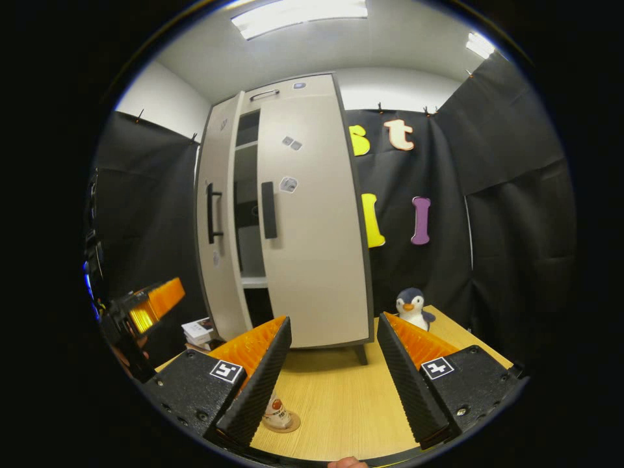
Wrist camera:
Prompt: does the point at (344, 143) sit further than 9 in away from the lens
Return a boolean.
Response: True

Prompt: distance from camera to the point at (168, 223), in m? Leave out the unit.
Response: 0.727

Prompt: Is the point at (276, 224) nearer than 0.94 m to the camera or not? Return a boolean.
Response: True

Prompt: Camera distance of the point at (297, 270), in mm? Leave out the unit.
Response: 447

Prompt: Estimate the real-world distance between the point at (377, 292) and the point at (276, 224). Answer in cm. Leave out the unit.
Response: 75.1

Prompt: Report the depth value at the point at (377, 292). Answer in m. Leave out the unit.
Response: 0.951

